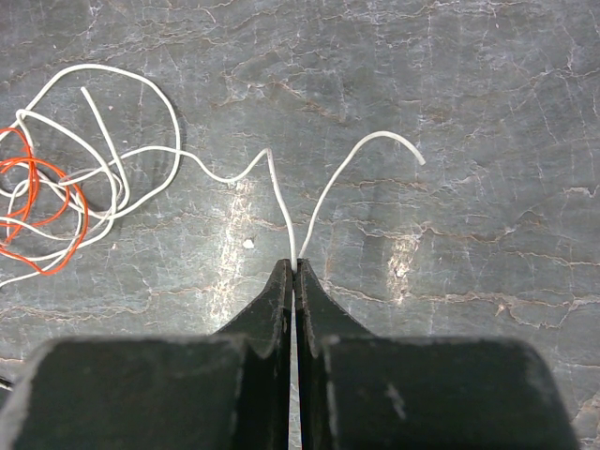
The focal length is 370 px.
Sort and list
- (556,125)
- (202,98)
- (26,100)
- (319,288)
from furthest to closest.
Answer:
1. (26,100)
2. (202,98)
3. (556,125)
4. (319,288)

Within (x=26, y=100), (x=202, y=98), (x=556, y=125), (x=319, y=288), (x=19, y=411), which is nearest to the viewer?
(x=19, y=411)

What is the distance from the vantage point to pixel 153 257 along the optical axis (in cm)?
25.1

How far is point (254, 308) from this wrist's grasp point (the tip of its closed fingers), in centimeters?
5.4

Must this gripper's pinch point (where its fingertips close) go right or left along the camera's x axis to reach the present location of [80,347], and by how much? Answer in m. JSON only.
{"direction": "left", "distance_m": 0.018}

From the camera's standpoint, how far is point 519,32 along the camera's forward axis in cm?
20.5

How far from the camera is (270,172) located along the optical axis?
0.766ft

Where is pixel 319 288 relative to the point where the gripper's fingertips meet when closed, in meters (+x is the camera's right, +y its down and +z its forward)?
(0.009, 0.001, -0.035)

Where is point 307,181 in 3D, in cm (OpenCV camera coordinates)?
(0.5, -2.8, 23.0)

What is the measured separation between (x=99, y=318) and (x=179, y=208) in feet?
0.33

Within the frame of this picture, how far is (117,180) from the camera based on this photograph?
0.832 feet

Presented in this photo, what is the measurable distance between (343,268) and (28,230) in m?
0.23

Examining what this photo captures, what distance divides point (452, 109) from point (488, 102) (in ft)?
0.07

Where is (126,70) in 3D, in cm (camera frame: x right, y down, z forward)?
(-11.8, -10.6, 24.9)

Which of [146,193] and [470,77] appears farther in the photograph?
[146,193]

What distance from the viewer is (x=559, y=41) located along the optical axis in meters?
0.20

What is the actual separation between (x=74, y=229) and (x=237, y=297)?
0.428 feet

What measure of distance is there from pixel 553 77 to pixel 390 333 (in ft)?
0.57

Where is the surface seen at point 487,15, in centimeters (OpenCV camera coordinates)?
(10.8, -12.0, 20.8)

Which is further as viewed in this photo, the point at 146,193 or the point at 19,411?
the point at 146,193

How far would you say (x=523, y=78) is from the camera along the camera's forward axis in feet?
0.68

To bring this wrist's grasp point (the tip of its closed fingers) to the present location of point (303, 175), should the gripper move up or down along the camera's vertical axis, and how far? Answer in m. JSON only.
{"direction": "up", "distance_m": 0.049}

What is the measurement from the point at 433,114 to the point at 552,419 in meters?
0.21

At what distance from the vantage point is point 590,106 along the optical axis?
20.0cm

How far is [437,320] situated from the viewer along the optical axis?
219 mm

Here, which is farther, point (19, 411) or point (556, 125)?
point (556, 125)

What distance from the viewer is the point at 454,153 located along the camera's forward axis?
0.21 m
